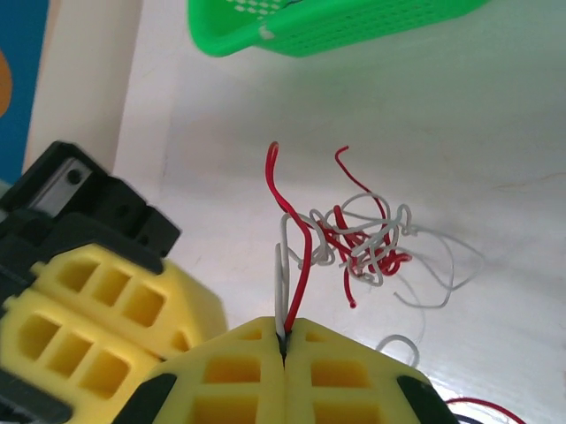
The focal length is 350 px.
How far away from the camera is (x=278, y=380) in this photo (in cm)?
6.2

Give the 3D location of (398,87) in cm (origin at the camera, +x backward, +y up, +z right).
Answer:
(-26.3, 9.4, 8.9)

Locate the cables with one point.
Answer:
(363,238)

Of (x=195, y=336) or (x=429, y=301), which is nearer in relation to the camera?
(x=195, y=336)

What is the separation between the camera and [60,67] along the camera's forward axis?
60.4 centimetres

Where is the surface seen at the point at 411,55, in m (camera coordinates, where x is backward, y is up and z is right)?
(-0.257, 0.117, 0.097)

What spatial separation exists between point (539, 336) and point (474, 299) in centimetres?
3.5

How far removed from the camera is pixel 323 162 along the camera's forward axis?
1.002ft

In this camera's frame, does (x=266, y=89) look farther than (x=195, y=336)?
Yes

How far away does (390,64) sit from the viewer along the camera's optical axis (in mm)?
269

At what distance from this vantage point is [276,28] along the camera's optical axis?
0.22 metres

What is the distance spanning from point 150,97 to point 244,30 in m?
0.38

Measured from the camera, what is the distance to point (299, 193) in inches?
12.62

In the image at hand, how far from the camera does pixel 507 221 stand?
205mm

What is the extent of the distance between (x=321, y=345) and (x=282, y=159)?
277mm

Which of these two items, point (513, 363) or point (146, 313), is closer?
point (146, 313)

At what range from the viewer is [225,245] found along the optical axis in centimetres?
38.8

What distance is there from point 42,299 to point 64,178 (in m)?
0.06
